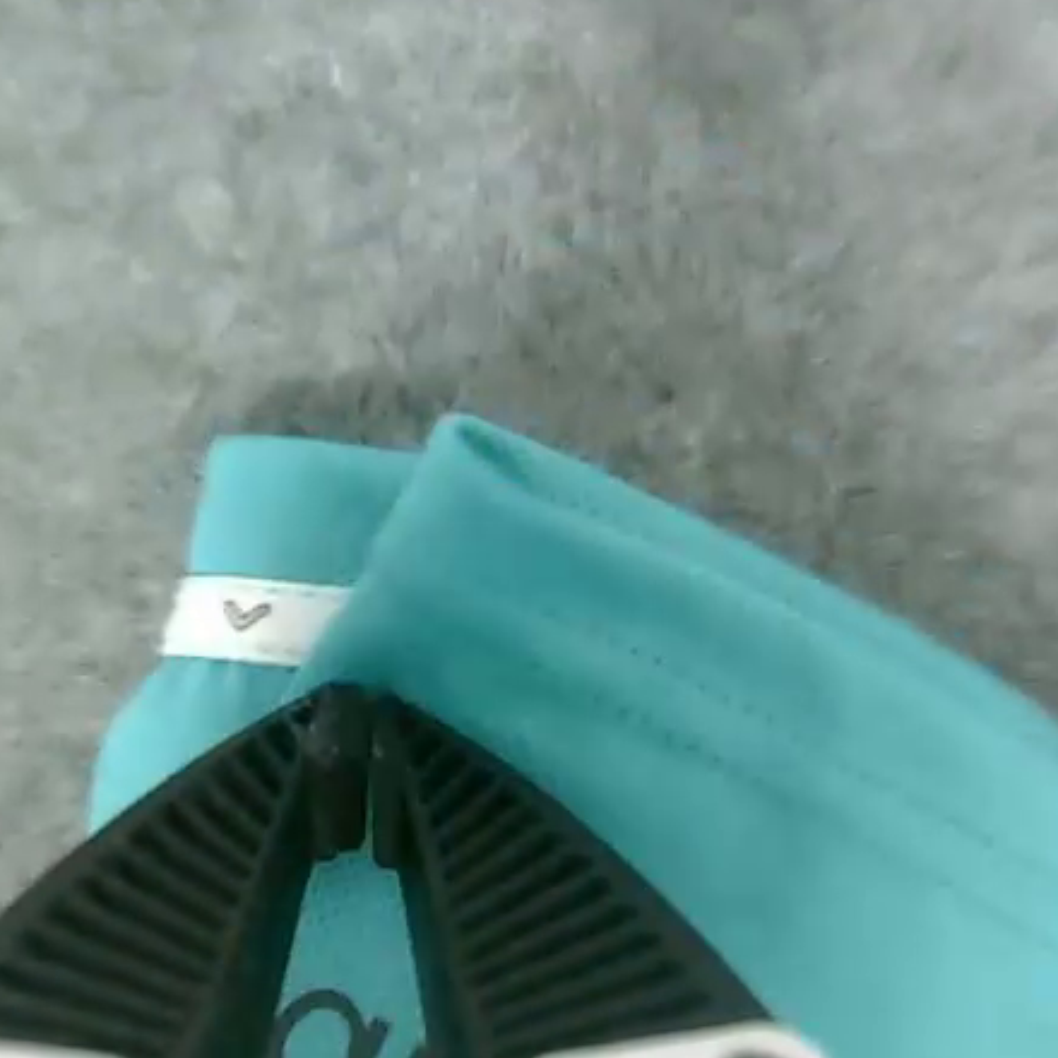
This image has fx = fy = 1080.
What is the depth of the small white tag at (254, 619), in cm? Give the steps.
Physical span ≈ 1.0 cm
Edges: (250, 663), (258, 581)
Span in pixels = sqrt((258 - 250)^2 + (663 - 581)^2) = 82 px
Depth = focal length * physical span / span in pixels = 1080 * 1.0 / 82 = 13.2 cm
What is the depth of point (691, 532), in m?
0.142
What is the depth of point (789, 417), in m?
0.161
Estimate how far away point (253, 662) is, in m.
0.138
